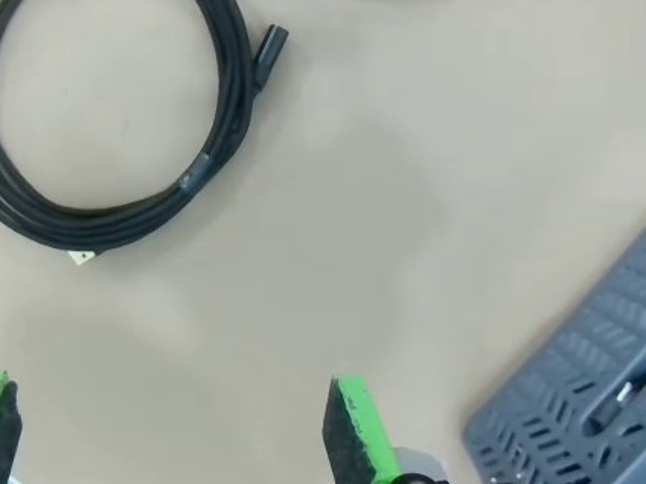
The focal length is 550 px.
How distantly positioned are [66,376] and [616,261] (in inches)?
13.41

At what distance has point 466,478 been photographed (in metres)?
0.335

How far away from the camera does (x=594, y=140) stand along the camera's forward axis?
0.981 feet

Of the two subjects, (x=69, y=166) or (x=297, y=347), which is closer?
(x=69, y=166)

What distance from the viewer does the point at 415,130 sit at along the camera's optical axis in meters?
0.286

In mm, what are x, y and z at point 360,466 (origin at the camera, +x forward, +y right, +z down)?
(107, 8, 46)

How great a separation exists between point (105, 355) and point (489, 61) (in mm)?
268

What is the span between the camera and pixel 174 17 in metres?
0.260

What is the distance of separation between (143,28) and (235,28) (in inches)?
1.99

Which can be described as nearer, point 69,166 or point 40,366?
point 69,166

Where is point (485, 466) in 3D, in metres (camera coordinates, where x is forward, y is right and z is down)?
(0.284, 0.092, 0.124)

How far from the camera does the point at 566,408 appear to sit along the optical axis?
0.862 feet

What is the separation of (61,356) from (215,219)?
0.400 feet

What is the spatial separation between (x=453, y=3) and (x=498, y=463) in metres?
0.247

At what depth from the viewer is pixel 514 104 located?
0.289 metres

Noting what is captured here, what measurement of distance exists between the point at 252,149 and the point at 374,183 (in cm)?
6.6

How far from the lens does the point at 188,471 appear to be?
1.025 ft

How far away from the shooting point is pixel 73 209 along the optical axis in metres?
0.272

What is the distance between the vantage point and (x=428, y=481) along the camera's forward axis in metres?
0.096

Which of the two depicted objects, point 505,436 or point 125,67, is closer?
point 125,67

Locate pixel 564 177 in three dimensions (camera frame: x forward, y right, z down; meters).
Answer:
(0.301, 0.141, -0.037)
